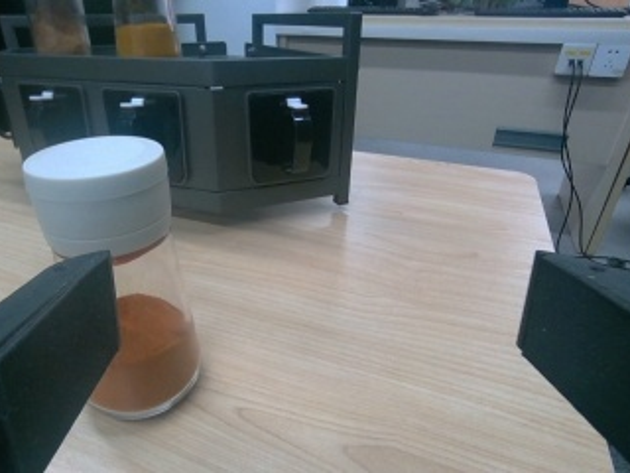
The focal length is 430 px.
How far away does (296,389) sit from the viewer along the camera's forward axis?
0.846ft

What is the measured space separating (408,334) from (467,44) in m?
1.515

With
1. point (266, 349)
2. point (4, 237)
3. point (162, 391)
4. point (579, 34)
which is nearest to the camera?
point (162, 391)

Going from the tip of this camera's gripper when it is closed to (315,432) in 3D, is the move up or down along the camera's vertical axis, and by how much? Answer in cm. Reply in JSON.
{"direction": "down", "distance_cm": 9.9}

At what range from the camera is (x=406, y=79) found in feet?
5.476

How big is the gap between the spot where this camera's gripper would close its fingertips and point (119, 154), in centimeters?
12.4

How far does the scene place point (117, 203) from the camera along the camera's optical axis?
0.173 metres

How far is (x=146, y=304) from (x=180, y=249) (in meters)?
0.212

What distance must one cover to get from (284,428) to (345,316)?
11.0cm

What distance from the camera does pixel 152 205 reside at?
0.182 m

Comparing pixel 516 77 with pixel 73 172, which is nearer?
pixel 73 172

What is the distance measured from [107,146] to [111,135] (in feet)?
0.833

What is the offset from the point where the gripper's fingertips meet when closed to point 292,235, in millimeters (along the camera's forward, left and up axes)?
(330, 24, 8)

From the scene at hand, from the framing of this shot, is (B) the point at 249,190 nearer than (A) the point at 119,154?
No

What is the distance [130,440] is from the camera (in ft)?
0.718

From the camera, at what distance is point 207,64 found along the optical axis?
36.8 centimetres

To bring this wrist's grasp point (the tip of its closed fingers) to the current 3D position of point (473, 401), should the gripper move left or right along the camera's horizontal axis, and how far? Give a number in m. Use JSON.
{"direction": "right", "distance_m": 0.092}

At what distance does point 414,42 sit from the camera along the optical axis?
5.243 feet

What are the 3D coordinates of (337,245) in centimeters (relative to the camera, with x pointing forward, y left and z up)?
(42.6, -2.1, -0.9)

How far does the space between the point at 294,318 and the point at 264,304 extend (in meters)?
0.028

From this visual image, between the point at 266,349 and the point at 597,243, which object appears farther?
the point at 597,243

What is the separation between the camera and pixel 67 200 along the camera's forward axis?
0.170 meters

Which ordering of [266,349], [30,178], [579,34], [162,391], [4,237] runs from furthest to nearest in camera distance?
[579,34] > [4,237] > [266,349] > [162,391] > [30,178]

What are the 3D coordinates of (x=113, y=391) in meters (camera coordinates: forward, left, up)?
(0.215, 0.105, -0.081)

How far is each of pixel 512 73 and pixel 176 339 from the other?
64.64 inches

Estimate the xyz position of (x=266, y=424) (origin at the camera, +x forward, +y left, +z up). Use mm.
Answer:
(234, 27, -104)

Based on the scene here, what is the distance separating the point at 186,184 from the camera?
0.430 m
